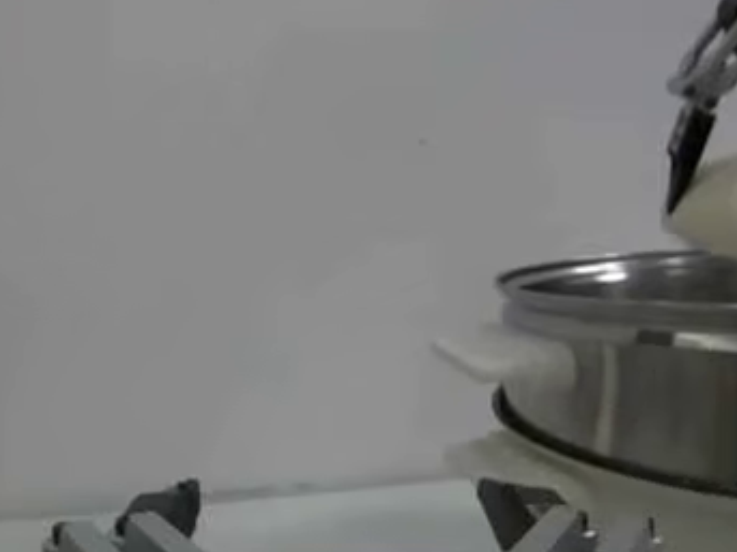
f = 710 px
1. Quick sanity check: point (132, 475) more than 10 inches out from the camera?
yes
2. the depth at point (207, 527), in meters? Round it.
around 0.60 meters
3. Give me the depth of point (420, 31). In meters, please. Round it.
around 0.65 meters
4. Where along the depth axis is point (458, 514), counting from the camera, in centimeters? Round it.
around 61 centimeters
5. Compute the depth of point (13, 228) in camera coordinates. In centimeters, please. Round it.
around 61 centimeters
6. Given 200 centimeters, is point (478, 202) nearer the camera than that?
yes
